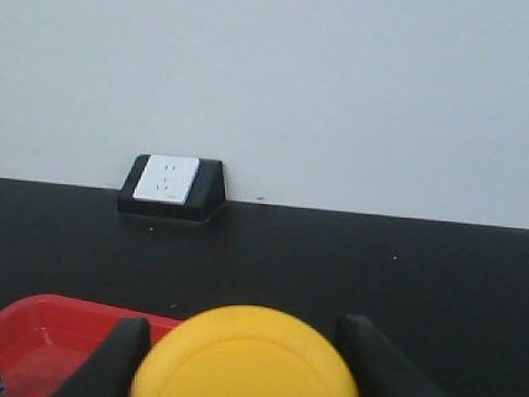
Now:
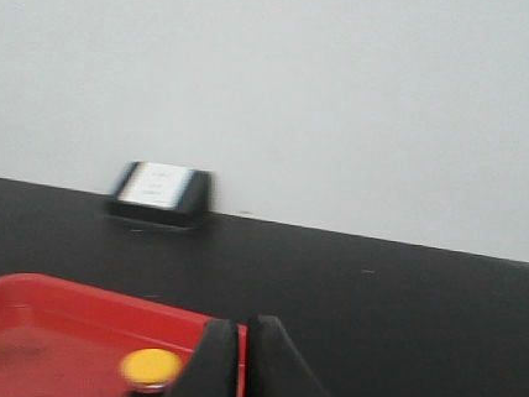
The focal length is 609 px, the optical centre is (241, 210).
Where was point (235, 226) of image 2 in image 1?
[250, 215]
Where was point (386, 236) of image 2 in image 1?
[407, 214]
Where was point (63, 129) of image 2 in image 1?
[65, 125]
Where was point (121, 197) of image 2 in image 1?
[133, 194]
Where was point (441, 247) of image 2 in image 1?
[466, 222]
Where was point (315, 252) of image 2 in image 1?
[335, 239]
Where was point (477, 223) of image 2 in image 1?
[502, 194]
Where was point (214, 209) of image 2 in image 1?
[228, 197]
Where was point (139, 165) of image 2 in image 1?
[147, 158]
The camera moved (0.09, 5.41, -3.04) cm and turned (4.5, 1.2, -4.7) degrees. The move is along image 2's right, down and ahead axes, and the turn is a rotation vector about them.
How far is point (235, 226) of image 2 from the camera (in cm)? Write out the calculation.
Match in image 1: (250, 215)
Lens distortion: small
With the camera's turn undone = (250, 215) rotated by (-4.5, -1.2, 4.7) degrees = (235, 263)
Shift in y = 263 - 226 = 37 px
Pixels from centre = 263 - 210 = 53 px
Depth = (focal length × move down - pixels from centre × move ahead) / shift = (609 × 5.41 - 53 × (-3.04)) / 37 = (3294.69 - (-161.12)) / 37 = 3455.81 / 37 = 93.4 cm
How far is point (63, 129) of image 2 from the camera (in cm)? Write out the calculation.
Match in image 1: (65, 125)
Lens distortion: small
With the camera's turn undone = (65, 125) rotated by (-4.5, -1.2, 4.7) degrees = (58, 158)
Shift in y = 158 - 129 = 29 px
Pixels from centre = 158 - 210 = -52 px
Depth = (focal length × move down - pixels from centre × move ahead) / shift = (609 × 5.41 - (-52) × (-3.04)) / 29 = (3294.69 - 158.08) / 29 = 3136.61 / 29 = 108.2 cm
